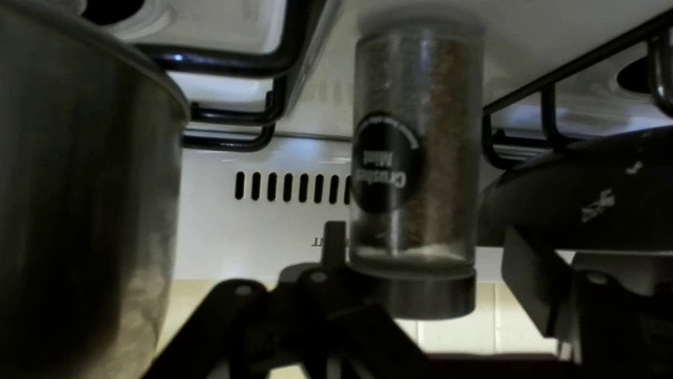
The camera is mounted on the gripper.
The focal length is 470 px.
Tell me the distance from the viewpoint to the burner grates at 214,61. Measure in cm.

about 12.4 cm

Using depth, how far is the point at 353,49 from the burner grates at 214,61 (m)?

about 0.073 m

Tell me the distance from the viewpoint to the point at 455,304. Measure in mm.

about 136 mm

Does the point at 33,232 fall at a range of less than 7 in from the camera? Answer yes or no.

yes

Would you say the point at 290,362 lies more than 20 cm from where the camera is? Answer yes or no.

no

